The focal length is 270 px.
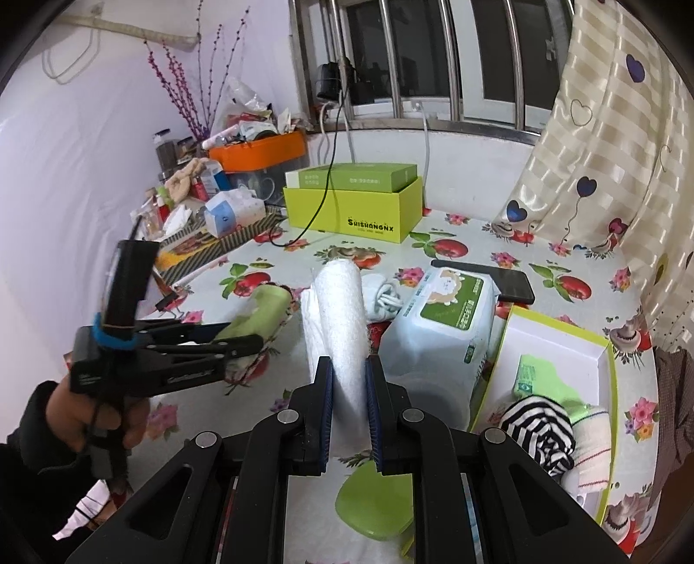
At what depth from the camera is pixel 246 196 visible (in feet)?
2.06

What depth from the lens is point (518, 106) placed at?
0.34 m

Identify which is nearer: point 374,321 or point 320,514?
point 320,514

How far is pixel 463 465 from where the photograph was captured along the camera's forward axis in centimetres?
6.3

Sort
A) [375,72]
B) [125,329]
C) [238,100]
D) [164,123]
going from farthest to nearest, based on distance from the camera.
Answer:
[164,123] > [238,100] > [375,72] > [125,329]

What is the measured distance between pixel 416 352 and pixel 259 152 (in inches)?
23.90

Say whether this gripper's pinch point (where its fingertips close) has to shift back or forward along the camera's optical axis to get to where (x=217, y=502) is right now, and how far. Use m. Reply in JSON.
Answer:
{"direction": "back", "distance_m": 0.080}

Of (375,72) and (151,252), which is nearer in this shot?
(151,252)

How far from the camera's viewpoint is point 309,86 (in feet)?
1.92

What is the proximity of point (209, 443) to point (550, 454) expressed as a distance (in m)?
0.20

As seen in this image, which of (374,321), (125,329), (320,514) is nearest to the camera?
(125,329)

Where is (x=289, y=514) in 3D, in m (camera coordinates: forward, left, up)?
(0.159, 0.047, -0.179)

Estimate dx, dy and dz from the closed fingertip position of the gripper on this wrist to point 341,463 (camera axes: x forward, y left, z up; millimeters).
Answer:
(67, 5, -107)

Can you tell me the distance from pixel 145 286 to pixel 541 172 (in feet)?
1.94

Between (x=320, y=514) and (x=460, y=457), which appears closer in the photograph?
(x=460, y=457)

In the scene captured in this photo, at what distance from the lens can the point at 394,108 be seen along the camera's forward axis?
50.2 cm

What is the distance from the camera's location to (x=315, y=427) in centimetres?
7.6

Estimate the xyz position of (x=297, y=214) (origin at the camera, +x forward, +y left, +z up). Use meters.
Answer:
(0.567, 0.109, 0.178)

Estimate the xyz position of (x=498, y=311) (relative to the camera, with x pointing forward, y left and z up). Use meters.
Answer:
(0.315, -0.202, -0.022)

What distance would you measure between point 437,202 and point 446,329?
0.45 m

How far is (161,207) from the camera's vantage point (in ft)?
2.23

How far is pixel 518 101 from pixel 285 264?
0.56 m

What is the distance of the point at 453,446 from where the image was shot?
0.205 ft

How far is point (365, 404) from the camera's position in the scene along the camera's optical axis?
0.11m

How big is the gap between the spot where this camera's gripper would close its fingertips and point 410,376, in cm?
8.3

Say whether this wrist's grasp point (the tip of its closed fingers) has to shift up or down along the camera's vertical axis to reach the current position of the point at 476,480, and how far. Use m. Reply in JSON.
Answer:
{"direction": "down", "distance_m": 0.019}
